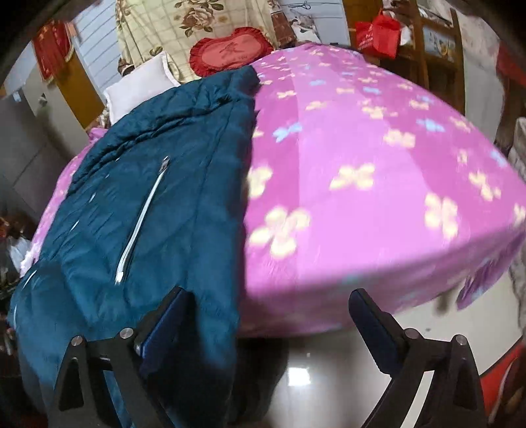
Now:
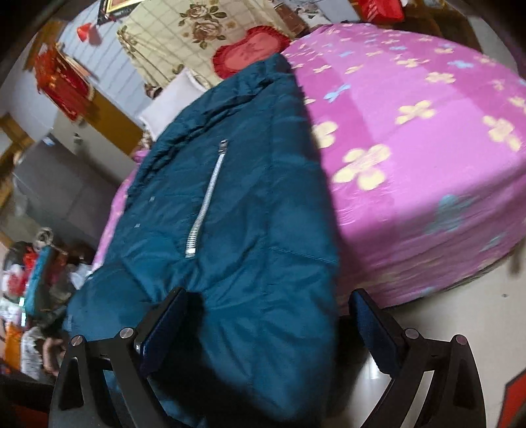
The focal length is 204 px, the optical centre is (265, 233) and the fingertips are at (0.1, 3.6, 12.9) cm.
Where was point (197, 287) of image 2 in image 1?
[123, 318]
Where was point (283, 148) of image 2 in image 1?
[212, 194]
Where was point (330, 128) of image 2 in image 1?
[265, 175]
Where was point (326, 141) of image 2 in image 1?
[257, 191]
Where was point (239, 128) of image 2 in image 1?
[184, 148]
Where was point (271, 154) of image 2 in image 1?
[200, 197]
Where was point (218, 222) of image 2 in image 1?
[144, 256]
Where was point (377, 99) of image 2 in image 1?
[322, 151]
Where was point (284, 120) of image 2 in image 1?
[222, 160]
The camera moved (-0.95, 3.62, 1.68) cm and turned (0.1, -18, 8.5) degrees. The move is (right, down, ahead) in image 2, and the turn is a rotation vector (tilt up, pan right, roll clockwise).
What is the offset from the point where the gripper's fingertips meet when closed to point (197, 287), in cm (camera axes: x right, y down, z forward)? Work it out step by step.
Same point in image 1: (123, 318)
Lens distortion: too large to triangulate
Depth: about 11.5 cm
Right of the camera: about -4.1 cm
Down from the camera: about 3.3 cm
Offset = (right, down, depth) - fingertips = (-4.1, 3.3, 11.5) - (0.1, 3.6, 12.9) = (-4.2, -0.3, -1.4) cm
Would closing now pinch that exact spot? maybe
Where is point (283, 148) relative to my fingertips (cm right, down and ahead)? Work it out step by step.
Same point in image 1: (212, 194)
Lens distortion: too large to triangulate
Depth: about 14.0 cm
Right of the camera: about 1.4 cm
Down from the camera: about -6.3 cm
Offset = (right, down, depth) - fingertips = (1.4, -6.3, 14.0) - (0.1, 3.6, 12.9) = (1.3, -9.9, 1.1) cm
Would closing now pinch that exact spot? no
